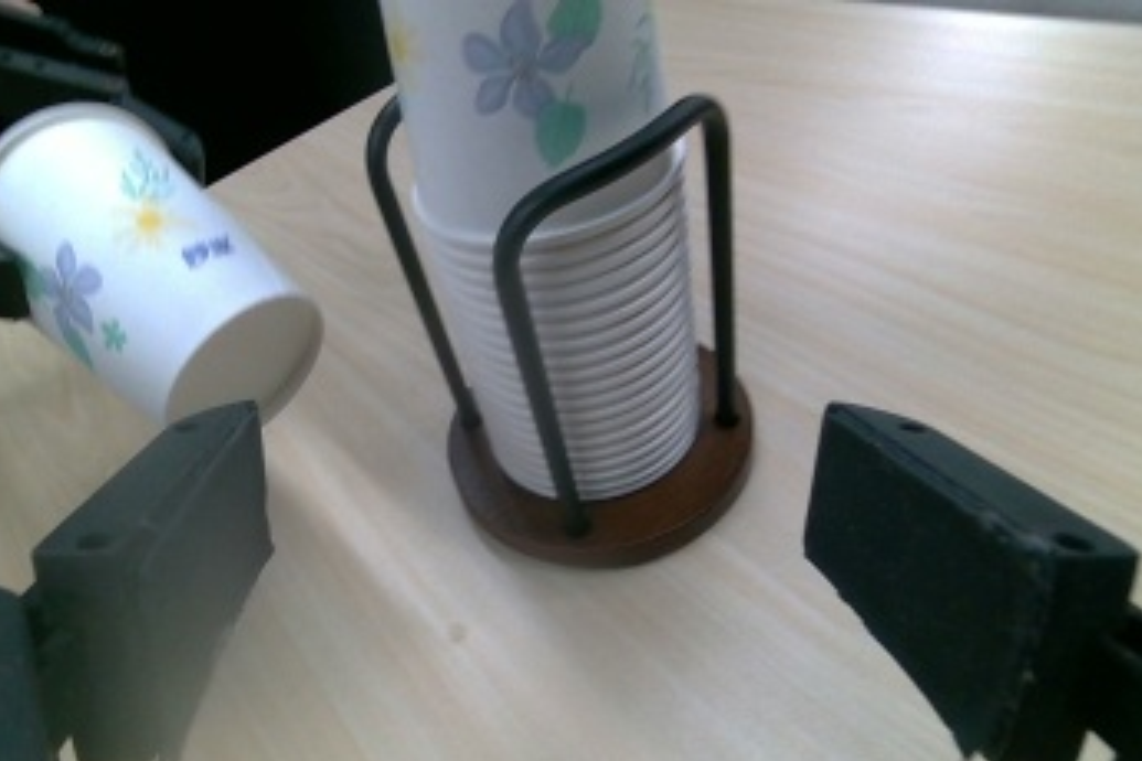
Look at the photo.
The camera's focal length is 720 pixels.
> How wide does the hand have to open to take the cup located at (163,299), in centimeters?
5.4 centimeters.
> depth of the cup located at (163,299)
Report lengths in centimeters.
17.4 centimeters.
